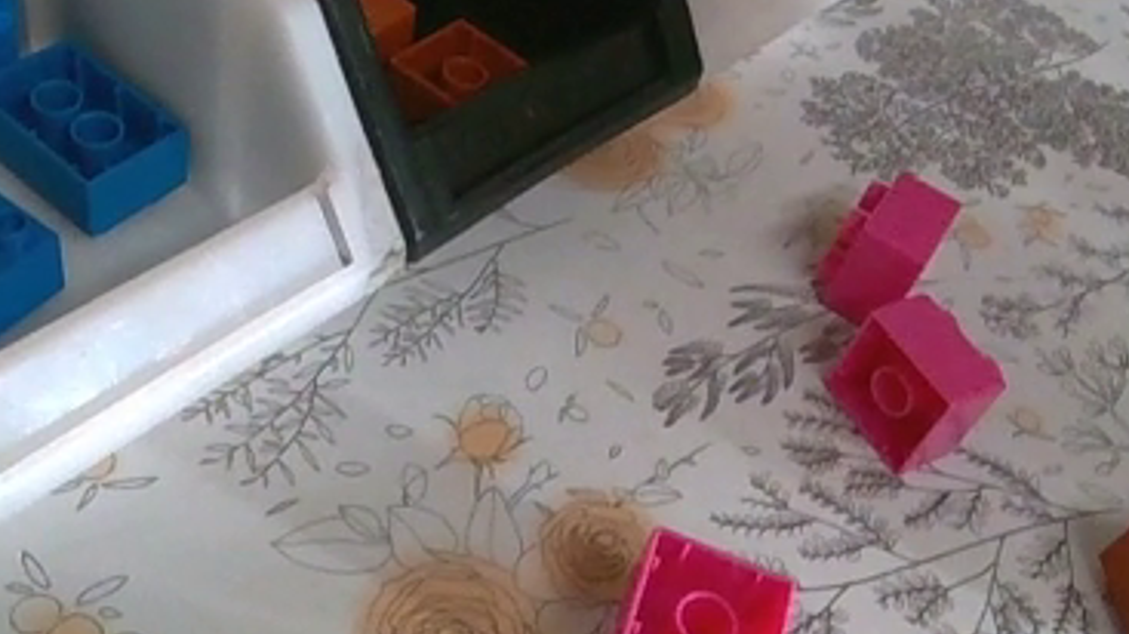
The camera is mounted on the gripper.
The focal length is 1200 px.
the dark blue plastic brick at x=96, y=143 measured width - 3.7 centimeters.
the dark blue plastic brick at x=96, y=143 longest visible dimension - 5.2 centimeters.
the pink lego at x=702, y=620 distance from lens - 24.7 centimeters.
